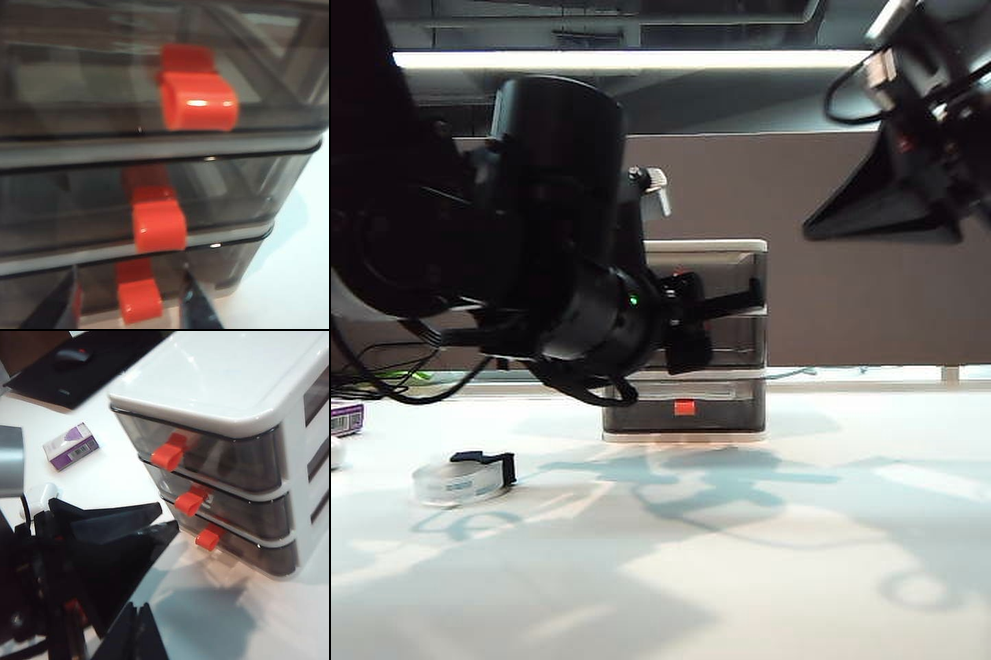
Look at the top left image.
- In the wrist view, how should the gripper be shifted to sit in line with the drawer seen at 144,132, in centimeters? Just the number. Use signs: + is right and down.
= (0.2, -2.9)
- In the approach direction, what's the distance between the fingertips and the drawer seen at 144,132, in centimeters? Just the number.
= 3.1
